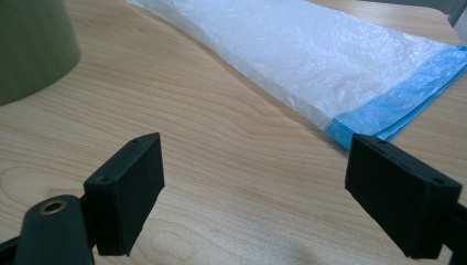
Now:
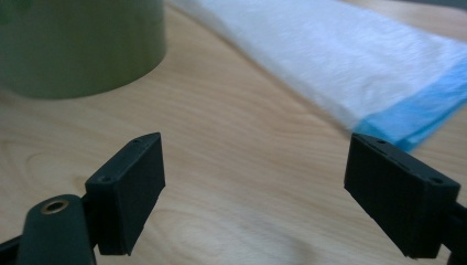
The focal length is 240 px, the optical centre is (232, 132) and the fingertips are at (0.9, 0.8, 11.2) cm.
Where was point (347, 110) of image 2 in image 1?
[319, 111]
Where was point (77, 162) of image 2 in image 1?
[52, 175]
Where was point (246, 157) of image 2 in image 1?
[219, 161]
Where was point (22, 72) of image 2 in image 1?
out of view
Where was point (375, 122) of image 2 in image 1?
[346, 120]
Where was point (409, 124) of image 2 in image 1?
[380, 121]
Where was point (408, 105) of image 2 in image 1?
[379, 103]
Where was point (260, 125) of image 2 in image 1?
[235, 129]
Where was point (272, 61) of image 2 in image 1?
[248, 65]
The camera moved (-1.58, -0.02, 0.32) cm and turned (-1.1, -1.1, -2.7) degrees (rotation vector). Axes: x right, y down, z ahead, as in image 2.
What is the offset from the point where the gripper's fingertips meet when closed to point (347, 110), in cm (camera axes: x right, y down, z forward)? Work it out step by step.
Same point in image 1: (319, 111)
Lens distortion: small
Without the rotation = (319, 111) rotated by (1.1, 1.1, 2.7) degrees = (325, 110)
Parallax in x = 325 − 347 = -22 px
Pixels from centre = 325 − 232 = 93 px
Depth = (focal length × move right − pixels from centre × move ahead) ÷ parallax = (240 × (-1.58) − 93 × 0.32) ÷ (-22) = (-379.2 − 29.76) ÷ (-22) = -408.96 ÷ (-22) = 18.6 cm
Right of the camera = (x − centre x) × depth ÷ focal length = (347 − 232) × 18.6 ÷ 240 = 8.9 cm
Down from the camera = (y − centre y) × depth ÷ focal length = (110 − 132) × 18.6 ÷ 240 = -1.7 cm
Offset = (right, down, depth) − fingertips = (8.9, -1.7, 18.6) − (0.9, 0.8, 11.2) = (8.0, -2.5, 7.4) cm
Between the fingers? no
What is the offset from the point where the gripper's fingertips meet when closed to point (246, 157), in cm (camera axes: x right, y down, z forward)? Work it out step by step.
Same point in image 1: (219, 161)
Lens distortion: small
Without the rotation = (219, 161) rotated by (1.1, 1.1, 2.7) degrees = (222, 156)
Parallax in x = 222 − 246 = -24 px
Pixels from centre = 222 − 232 = -10 px
Depth = (focal length × move right − pixels from centre × move ahead) ÷ parallax = (240 × (-1.58) − (-10) × 0.32) ÷ (-24) = (-379.2 − (-3.2)) ÷ (-24) = -376 ÷ (-24) = 15.7 cm
Right of the camera = (x − centre x) × depth ÷ focal length = (246 − 232) × 15.7 ÷ 240 = 0.9 cm
Down from the camera = (y − centre y) × depth ÷ focal length = (157 − 132) × 15.7 ÷ 240 = 1.6 cm
Offset = (right, down, depth) − fingertips = (0.9, 1.6, 15.7) − (0.9, 0.8, 11.2) = (0.0, 0.8, 4.5) cm
Between the fingers? no
